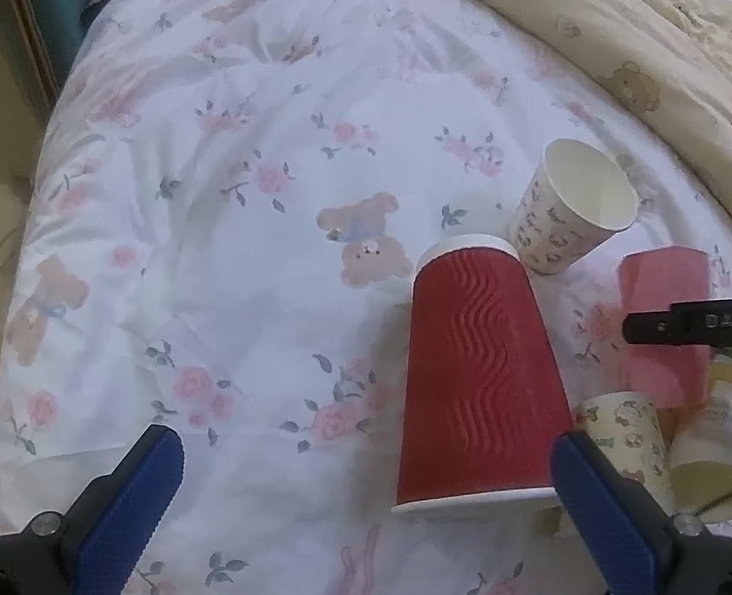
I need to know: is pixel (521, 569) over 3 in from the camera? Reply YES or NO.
YES
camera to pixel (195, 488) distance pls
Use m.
around 0.183 m
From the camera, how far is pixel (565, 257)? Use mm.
around 256 mm
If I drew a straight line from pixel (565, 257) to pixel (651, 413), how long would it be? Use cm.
around 11.3 cm
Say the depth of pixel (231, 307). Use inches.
around 8.8 in
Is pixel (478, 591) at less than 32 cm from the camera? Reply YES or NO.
YES
